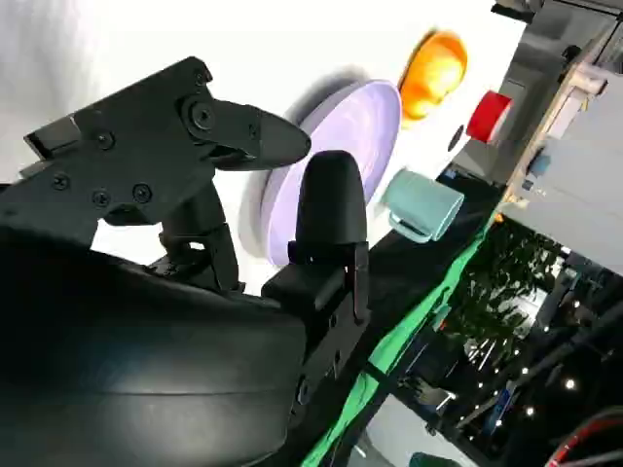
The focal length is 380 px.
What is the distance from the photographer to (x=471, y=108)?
71.8cm

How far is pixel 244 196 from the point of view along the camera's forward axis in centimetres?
28.8

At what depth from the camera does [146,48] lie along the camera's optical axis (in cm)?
16.9

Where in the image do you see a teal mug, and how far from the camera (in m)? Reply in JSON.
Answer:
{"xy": [421, 204], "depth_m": 0.540}

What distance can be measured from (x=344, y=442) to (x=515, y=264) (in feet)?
12.395

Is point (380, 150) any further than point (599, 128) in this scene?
No

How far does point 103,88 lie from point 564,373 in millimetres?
5715

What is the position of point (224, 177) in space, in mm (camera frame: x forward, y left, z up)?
(259, 59, 40)

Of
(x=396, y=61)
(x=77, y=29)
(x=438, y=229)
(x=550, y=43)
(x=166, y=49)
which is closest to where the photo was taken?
(x=77, y=29)

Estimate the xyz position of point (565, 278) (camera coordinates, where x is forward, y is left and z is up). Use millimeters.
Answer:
(4456, -2989, -496)

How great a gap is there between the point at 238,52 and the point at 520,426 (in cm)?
566.4

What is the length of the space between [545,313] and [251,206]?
5.247 m

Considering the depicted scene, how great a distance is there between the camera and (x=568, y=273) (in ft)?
14.624

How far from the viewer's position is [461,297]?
4.279m

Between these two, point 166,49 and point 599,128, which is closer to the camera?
point 166,49

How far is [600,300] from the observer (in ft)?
14.313

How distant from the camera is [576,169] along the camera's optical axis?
218.9 centimetres

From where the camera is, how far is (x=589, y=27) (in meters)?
1.821
